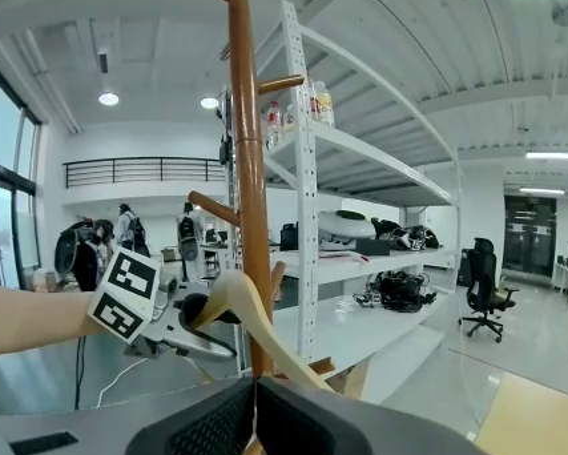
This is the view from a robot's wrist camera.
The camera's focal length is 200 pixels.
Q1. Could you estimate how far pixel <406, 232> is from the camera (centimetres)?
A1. 122.8

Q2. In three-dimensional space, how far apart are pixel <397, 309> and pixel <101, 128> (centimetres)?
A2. 657.3

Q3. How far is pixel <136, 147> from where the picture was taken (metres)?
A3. 4.242

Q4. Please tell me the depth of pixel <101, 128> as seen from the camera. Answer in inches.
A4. 150.0

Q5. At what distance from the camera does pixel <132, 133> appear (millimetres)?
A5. 4187

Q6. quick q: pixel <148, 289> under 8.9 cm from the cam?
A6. no

